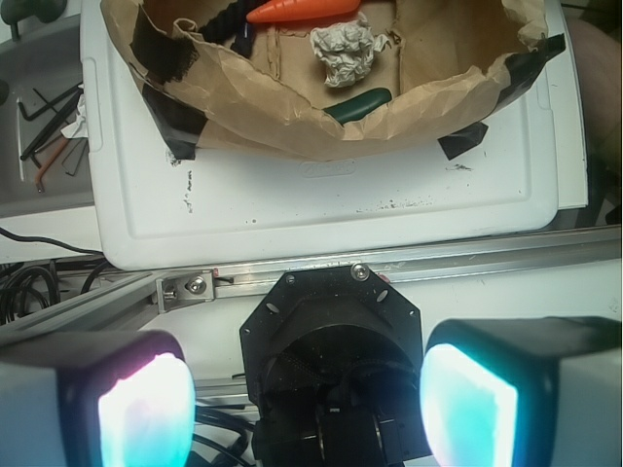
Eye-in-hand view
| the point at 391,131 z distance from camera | 6.2 inches |
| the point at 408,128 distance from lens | 6.2 inches |
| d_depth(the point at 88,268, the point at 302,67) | 2.5 inches |
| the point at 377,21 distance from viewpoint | 10.1 inches |
